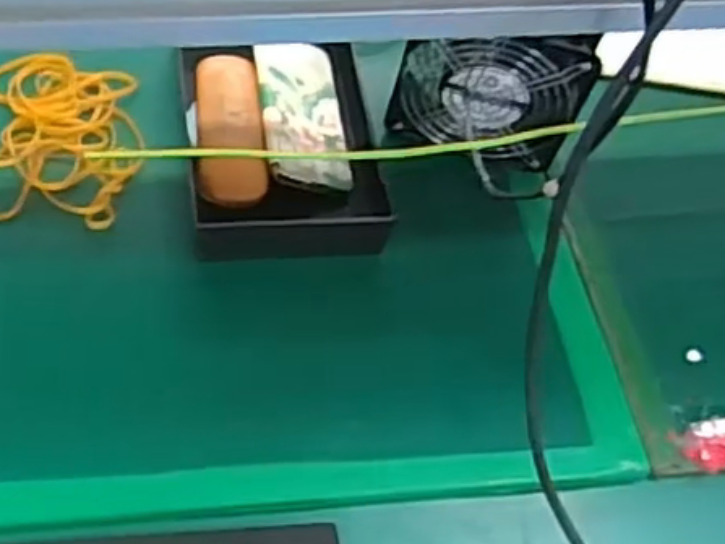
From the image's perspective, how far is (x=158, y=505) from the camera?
2.263ft

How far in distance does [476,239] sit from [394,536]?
0.251 meters

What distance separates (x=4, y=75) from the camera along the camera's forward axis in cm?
82.3

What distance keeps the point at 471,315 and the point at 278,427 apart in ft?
0.617

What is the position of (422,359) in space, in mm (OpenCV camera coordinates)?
(44, 69, 804)

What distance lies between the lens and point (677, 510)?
111.5 cm

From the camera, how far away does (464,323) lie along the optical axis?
0.824 metres

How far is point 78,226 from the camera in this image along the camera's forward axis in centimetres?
77.4

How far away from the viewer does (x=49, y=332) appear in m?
0.727

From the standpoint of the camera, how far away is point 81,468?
707 millimetres

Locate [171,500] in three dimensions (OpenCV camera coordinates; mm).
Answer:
(-139, 163, 695)

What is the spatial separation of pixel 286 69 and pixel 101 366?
0.306 m

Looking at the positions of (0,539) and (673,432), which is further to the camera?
(673,432)

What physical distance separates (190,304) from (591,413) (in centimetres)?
32.0

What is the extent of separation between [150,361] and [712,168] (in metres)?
0.557

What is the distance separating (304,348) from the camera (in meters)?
0.775

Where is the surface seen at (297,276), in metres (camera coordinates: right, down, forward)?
(-0.054, 0.003, 0.787)

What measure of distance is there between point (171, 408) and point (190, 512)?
0.084 m

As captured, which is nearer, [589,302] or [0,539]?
[0,539]

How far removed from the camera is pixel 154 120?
817 mm
